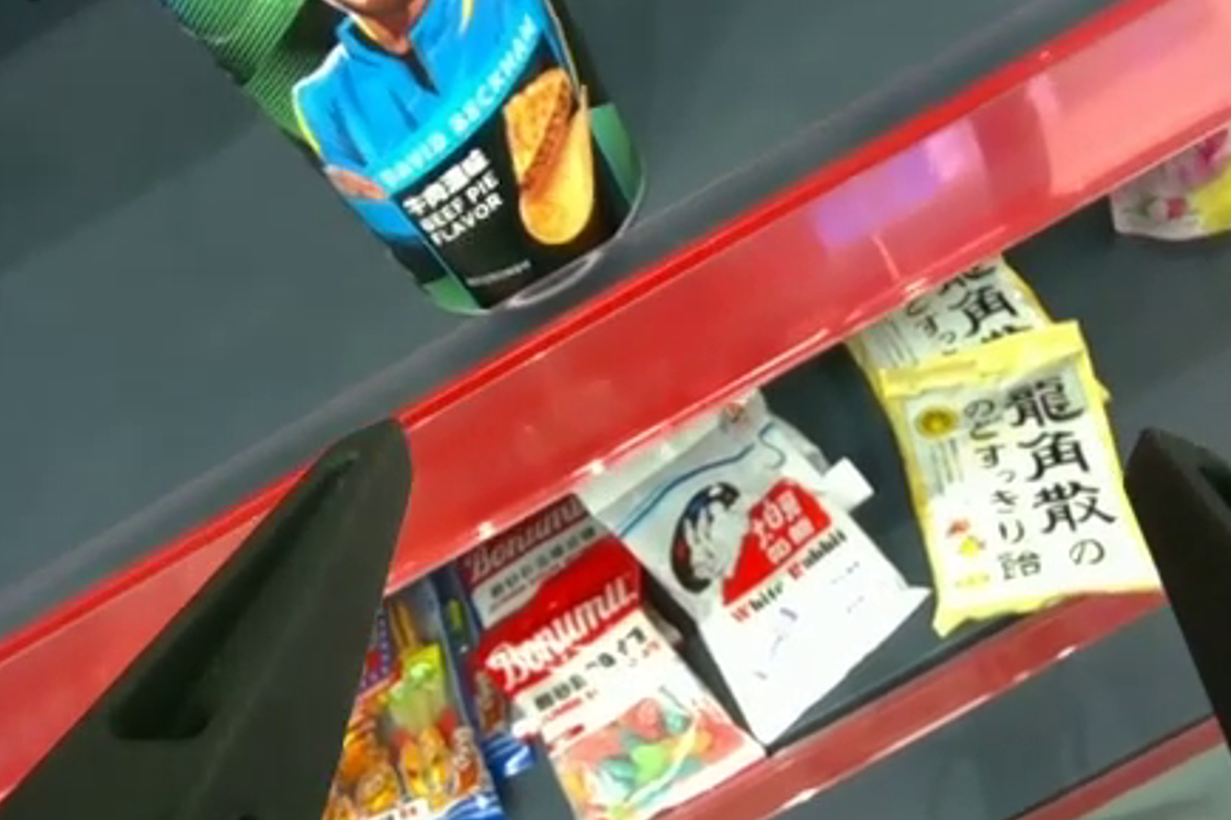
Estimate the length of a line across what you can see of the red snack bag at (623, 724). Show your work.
Actual size ≈ 16.4 cm
Endpoints: (536, 593), (677, 805)
Apparent size = √((677 − 536)² + (805 − 593)²) = 255 px
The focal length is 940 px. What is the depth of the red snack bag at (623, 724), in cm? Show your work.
Depth = focal length × actual size / apparent size = 940 × 16.4 / 255 = 60.5 cm
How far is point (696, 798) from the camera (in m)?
0.580
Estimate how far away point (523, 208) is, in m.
0.198
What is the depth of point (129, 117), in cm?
33.8
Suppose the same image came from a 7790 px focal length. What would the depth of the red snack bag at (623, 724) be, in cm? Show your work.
Depth = focal length × actual size / apparent size = 7790 × 16.4 / 255 = 501.0 cm
